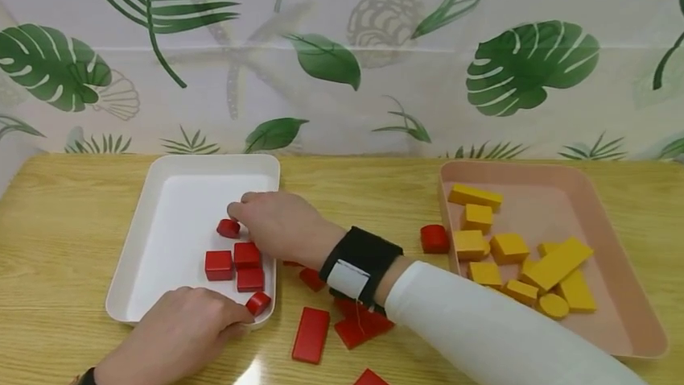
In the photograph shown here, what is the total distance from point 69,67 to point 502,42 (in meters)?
0.53

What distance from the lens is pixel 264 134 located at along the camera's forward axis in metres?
0.61

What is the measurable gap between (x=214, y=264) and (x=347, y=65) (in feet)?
1.02

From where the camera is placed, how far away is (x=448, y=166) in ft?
1.97

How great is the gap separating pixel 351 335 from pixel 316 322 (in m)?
0.04

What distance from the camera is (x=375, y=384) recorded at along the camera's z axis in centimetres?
42.3

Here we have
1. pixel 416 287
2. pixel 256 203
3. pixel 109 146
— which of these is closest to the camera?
pixel 416 287

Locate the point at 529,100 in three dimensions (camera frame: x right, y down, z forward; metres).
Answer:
(0.236, -0.131, 0.582)

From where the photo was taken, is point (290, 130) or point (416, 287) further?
point (290, 130)

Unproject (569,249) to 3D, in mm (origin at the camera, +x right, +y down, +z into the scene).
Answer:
(261, 73, 540)

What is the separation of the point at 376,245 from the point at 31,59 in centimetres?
49.6

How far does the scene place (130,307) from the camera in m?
0.46

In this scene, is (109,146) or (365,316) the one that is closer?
(365,316)

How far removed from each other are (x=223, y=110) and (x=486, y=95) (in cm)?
34.7

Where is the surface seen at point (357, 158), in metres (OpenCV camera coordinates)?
(0.022, -0.059, 0.656)

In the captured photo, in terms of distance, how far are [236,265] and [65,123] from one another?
1.198 feet

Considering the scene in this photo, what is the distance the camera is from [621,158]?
690mm

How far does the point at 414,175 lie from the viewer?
0.64m

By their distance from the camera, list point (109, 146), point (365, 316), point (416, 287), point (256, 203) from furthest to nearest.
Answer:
point (109, 146), point (365, 316), point (256, 203), point (416, 287)

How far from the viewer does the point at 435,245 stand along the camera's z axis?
54.0 cm

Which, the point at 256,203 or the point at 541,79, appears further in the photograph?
the point at 541,79

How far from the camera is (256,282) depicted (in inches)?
19.20

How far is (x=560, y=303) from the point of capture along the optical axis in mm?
500
